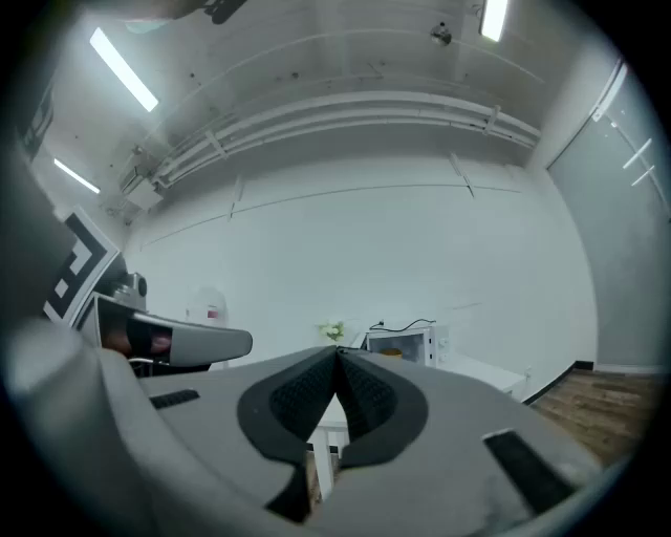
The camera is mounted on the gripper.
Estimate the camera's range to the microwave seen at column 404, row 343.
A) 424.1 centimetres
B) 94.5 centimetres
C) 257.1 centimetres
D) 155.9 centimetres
B)
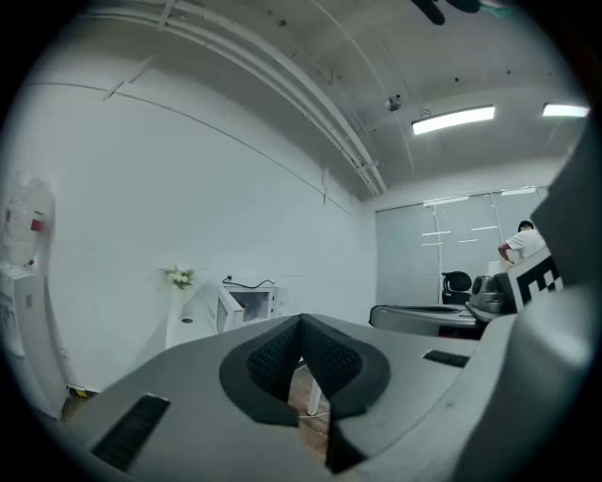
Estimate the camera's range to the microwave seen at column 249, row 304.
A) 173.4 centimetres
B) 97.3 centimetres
B)
